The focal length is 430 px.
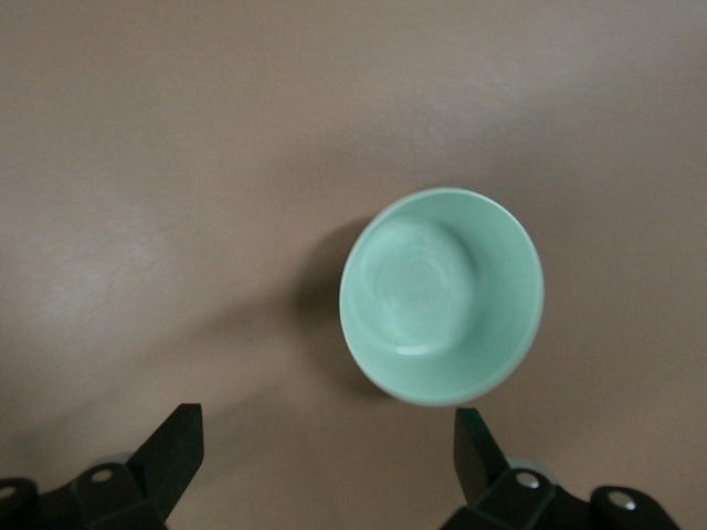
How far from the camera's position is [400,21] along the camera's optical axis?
0.259 m

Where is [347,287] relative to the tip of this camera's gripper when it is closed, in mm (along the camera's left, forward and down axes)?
(-5, 79, -52)

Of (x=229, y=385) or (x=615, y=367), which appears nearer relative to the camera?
(x=229, y=385)

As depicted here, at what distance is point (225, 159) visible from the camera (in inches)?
9.64

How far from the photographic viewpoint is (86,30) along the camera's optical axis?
22.3 cm

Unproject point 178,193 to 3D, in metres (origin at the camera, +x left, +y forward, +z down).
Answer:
(0.101, 0.241, -0.043)

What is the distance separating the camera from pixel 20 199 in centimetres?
22.4

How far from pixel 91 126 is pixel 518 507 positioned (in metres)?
0.259

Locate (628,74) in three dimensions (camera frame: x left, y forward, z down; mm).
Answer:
(-190, 298, -137)

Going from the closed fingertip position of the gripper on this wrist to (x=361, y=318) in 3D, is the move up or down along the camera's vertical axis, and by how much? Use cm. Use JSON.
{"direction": "up", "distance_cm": 3.2}

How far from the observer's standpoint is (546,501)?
0.097 meters

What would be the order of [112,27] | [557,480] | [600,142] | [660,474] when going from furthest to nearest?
[660,474], [557,480], [600,142], [112,27]

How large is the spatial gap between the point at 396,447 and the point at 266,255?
155 millimetres

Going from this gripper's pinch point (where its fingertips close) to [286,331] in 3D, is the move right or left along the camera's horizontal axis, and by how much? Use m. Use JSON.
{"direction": "left", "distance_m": 0.033}

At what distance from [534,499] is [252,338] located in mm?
192

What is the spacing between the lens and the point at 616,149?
302 mm

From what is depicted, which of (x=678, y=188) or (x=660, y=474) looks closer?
(x=678, y=188)

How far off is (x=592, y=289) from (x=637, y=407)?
107mm

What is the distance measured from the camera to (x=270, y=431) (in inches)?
10.55

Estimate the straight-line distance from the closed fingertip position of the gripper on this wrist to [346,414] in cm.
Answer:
11.8

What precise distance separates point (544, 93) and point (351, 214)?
155 mm

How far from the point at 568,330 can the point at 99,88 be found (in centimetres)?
33.4

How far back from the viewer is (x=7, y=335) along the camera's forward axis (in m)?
0.230

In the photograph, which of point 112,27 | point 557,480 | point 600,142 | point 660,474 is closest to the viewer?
point 112,27

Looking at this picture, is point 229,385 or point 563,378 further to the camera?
point 563,378

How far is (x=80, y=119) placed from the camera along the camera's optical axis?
22.7 centimetres

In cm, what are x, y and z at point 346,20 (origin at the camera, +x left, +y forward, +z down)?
(0.6, 25.2, -14.8)
